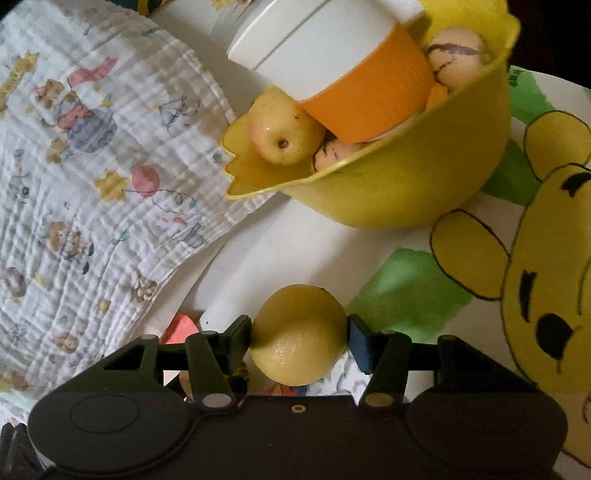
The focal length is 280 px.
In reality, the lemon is 0.045 m wide.
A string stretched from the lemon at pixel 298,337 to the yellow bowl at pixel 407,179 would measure 0.081 m.
